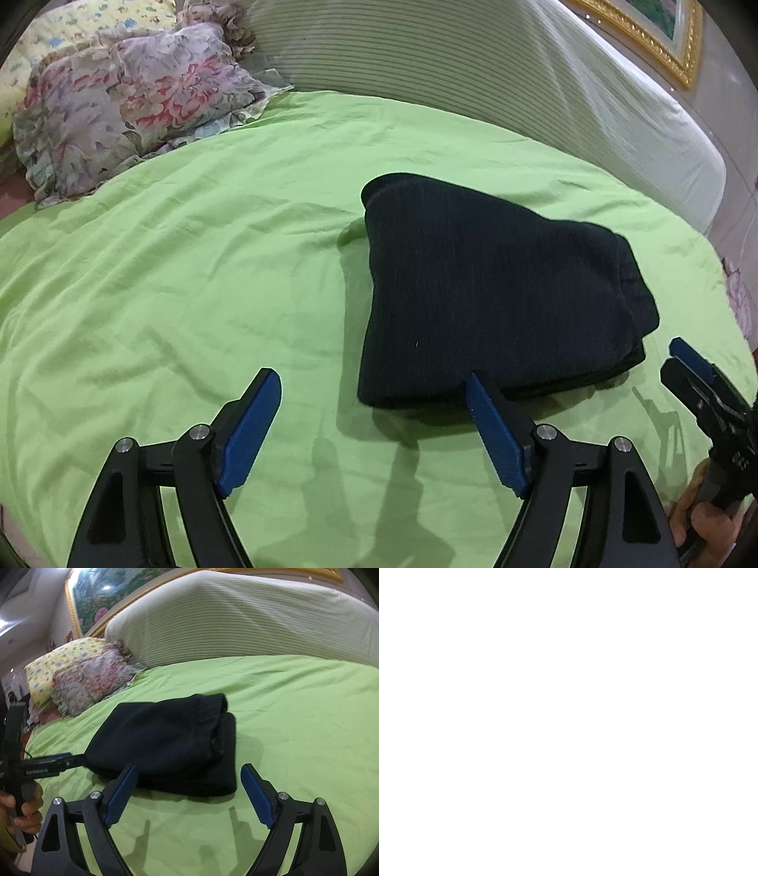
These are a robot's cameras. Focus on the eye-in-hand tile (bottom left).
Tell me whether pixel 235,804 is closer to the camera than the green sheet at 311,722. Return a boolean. True
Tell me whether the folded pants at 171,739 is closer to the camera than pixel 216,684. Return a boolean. True
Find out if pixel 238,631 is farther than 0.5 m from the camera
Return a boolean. False
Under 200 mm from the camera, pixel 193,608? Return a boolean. False
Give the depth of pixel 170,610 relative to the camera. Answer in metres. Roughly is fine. About 0.41 m
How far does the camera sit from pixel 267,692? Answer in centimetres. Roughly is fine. About 28 cm
